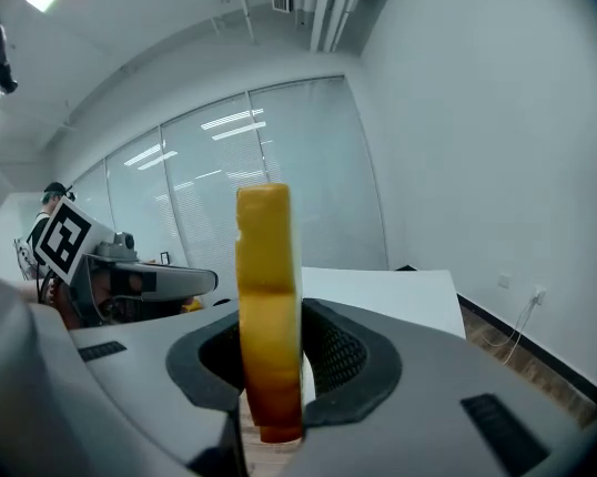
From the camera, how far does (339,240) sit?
169.5cm

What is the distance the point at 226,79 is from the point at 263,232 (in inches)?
86.91

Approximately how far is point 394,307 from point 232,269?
5.203 ft

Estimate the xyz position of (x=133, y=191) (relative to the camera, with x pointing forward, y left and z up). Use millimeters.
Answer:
(1454, 2011, 531)

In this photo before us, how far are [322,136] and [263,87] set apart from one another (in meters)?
0.831

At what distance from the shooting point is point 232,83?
126.8 centimetres

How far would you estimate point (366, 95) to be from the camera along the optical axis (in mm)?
1362

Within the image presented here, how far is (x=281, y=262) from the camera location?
6.8cm

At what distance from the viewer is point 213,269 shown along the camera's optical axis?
5.561ft

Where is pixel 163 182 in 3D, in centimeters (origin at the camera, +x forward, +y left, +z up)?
(146.5, 149.8, 59.7)

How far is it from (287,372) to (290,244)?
0.063 m

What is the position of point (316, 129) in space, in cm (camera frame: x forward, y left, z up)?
(144.6, -19.6, 106.9)

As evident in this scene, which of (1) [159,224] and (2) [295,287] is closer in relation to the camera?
(2) [295,287]

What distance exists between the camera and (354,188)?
5.207ft

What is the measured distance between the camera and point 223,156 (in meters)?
1.457

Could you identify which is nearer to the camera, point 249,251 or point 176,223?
point 249,251

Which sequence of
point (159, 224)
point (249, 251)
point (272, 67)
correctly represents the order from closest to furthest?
point (249, 251), point (272, 67), point (159, 224)

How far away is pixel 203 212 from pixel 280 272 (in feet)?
5.924

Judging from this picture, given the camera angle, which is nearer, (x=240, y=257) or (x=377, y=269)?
(x=240, y=257)

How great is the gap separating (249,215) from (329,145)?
171.2cm

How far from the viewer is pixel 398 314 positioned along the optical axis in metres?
0.438

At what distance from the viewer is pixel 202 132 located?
4.536ft

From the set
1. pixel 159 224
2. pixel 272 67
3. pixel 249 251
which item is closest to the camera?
pixel 249 251
